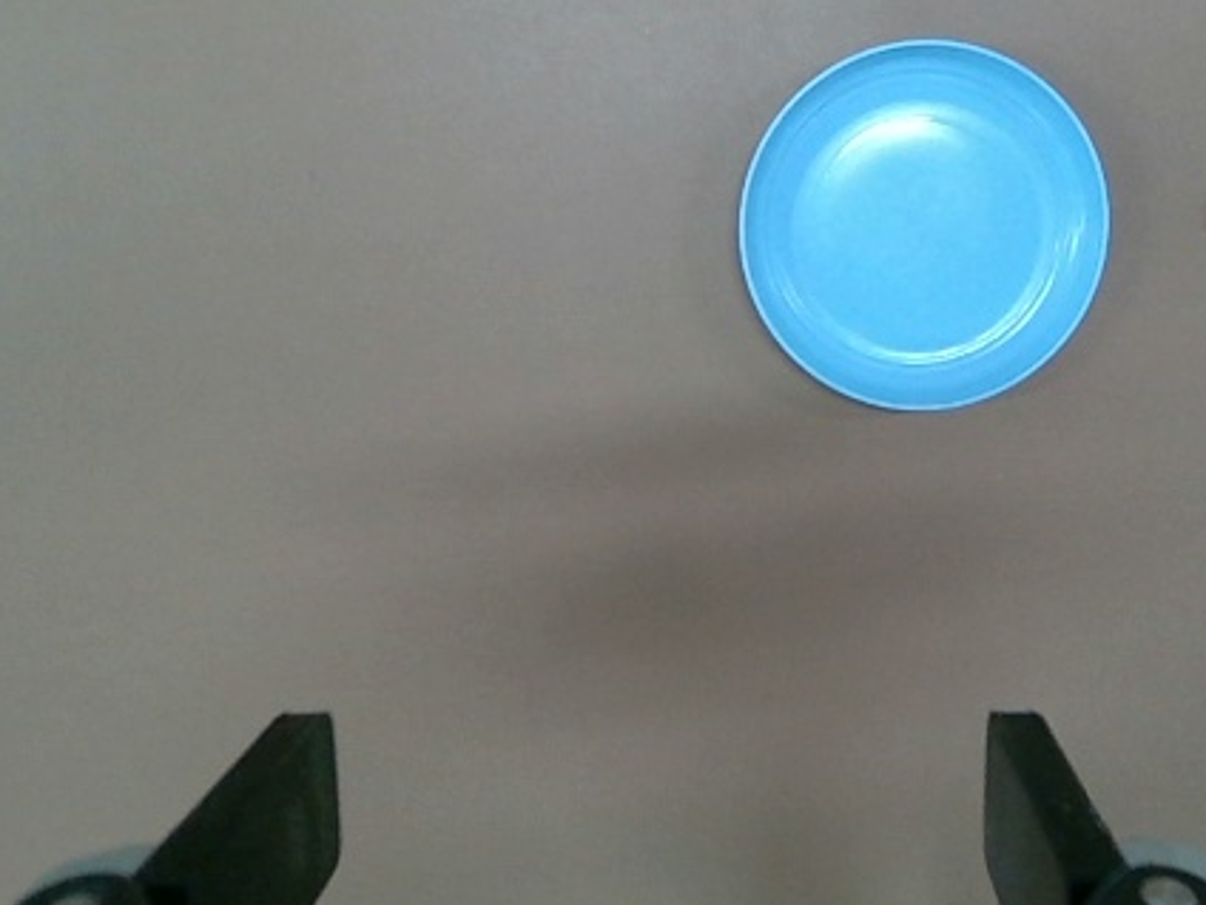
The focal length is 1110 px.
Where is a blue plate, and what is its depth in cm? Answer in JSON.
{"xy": [925, 220], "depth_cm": 60.5}
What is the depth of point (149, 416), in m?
0.63
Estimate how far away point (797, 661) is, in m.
0.65
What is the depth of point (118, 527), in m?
0.64
